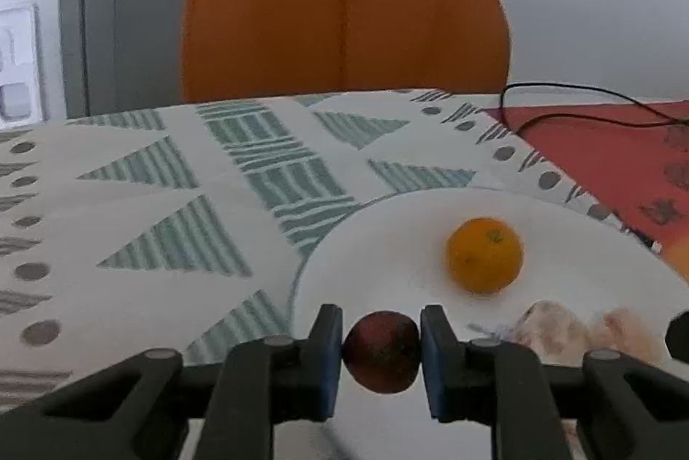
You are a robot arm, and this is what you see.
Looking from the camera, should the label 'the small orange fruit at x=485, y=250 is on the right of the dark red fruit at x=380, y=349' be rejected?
no
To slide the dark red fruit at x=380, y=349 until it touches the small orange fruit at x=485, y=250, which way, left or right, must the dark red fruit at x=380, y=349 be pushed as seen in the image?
right
